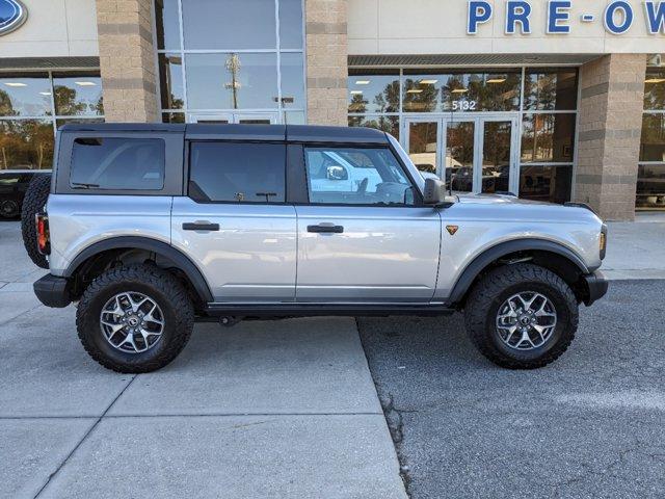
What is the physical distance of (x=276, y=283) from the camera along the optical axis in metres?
3.88

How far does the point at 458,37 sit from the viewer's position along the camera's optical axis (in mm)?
11523

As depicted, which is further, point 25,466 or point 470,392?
point 470,392

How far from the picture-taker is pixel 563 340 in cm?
392

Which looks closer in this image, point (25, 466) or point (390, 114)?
point (25, 466)

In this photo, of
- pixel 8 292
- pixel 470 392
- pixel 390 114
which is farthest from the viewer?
pixel 390 114

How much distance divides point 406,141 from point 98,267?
1043cm

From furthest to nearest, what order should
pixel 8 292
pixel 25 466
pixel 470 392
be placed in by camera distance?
pixel 8 292
pixel 470 392
pixel 25 466

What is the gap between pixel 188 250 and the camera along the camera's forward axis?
376 centimetres

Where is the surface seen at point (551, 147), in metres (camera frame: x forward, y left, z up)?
(13.78, -5.90, 2.76)

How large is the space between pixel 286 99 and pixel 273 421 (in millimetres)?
9945

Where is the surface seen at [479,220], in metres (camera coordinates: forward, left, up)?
(3.87, -1.11, 0.22)

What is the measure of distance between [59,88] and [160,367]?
12110 mm

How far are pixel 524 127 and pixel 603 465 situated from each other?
12277 millimetres

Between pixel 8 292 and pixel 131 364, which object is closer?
pixel 131 364

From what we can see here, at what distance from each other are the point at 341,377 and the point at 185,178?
1.91 m

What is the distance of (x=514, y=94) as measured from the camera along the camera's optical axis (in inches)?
531

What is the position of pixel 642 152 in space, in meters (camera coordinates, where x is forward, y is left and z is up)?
(13.84, -8.40, 2.63)

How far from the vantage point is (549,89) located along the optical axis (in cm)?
1355

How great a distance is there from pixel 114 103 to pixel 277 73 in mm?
3674

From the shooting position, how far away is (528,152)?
13742 mm

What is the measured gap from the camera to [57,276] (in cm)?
383

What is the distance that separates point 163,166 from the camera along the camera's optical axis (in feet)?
12.6
